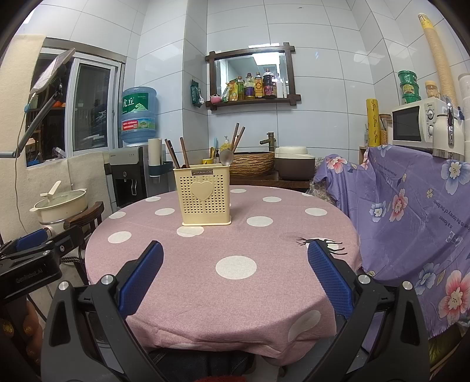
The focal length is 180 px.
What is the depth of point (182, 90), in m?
1.07
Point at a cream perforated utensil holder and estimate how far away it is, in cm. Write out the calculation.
Pixel: (203, 189)
Edges: (178, 195), (229, 194)
Size in the image = √((229 - 178)² + (195 - 194)²) = 51 px
True size ≈ 13.2 cm
Depth = focal length · true size / size in the image = 180 · 13.2 / 51 = 46.6 cm
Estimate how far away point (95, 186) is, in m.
0.94
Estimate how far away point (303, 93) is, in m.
1.21
